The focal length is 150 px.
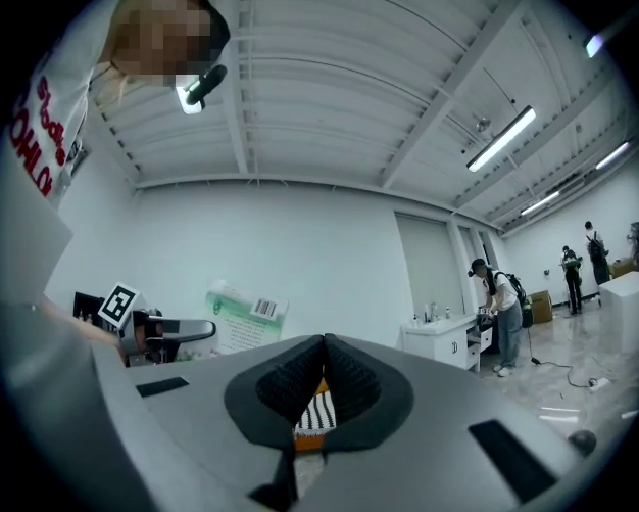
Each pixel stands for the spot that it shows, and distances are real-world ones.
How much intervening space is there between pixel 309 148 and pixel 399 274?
79.46 inches

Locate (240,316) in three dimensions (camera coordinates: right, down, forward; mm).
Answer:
(-129, 98, 224)

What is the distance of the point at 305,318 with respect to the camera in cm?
150.9

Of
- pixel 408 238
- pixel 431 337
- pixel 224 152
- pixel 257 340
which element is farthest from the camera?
pixel 408 238

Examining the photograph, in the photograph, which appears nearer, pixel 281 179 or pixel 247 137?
pixel 247 137

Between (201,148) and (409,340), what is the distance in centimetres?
349.0

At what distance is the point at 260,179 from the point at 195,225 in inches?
42.13

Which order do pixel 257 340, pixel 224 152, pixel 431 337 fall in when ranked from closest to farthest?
1. pixel 257 340
2. pixel 431 337
3. pixel 224 152

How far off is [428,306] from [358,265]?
1144 millimetres

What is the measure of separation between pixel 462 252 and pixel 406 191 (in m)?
1.819

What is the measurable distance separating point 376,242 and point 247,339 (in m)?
2.035

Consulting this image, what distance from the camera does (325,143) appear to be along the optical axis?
1646 mm

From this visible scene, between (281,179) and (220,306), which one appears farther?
(281,179)

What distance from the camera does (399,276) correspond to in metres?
1.919

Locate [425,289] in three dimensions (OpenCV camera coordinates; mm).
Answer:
(1678, 532, 2122)

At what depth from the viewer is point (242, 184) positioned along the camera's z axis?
190.1cm

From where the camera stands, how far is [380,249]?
1.990 m

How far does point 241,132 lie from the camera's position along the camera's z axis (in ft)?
4.188

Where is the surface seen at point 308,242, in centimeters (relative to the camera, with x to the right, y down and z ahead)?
(-12.7, -15.7, 180.6)

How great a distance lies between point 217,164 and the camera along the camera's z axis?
5.591 feet

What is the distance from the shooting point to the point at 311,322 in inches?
59.34

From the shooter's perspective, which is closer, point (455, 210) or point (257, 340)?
point (257, 340)

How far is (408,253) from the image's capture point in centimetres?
226.7
